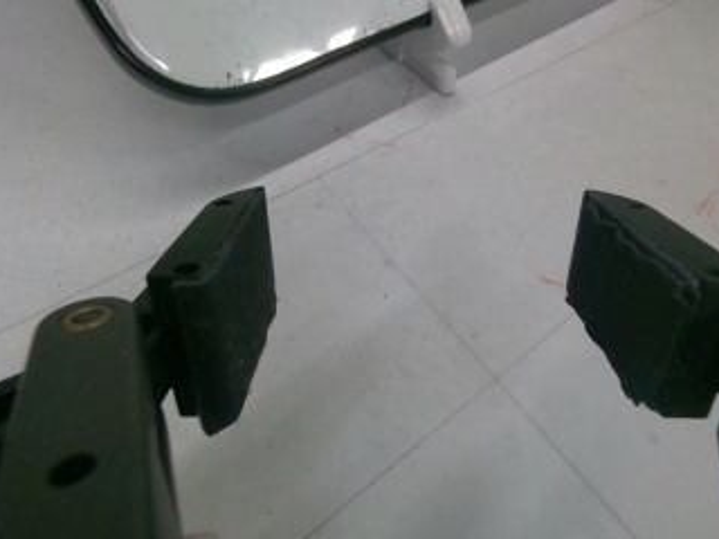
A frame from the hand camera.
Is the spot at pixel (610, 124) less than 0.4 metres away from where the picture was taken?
Yep
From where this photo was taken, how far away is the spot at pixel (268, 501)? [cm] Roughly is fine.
12 centimetres
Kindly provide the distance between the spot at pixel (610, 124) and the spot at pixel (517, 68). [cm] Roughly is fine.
5 centimetres
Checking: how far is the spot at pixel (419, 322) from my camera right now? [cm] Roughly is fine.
15 centimetres
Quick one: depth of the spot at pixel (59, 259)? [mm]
155 millimetres
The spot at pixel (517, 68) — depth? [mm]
219 millimetres
